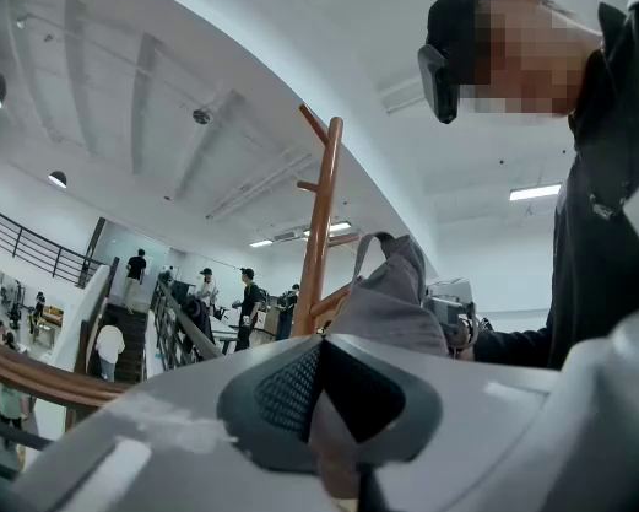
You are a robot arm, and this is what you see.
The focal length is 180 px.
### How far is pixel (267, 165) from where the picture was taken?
approximately 2.769 m

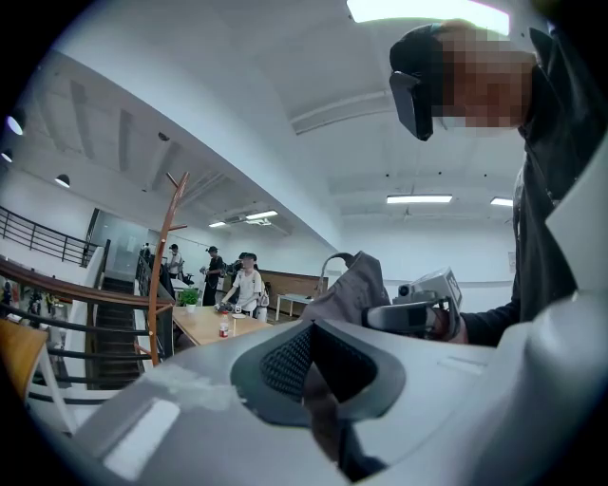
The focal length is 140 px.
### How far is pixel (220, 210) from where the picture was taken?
approximately 4.659 m

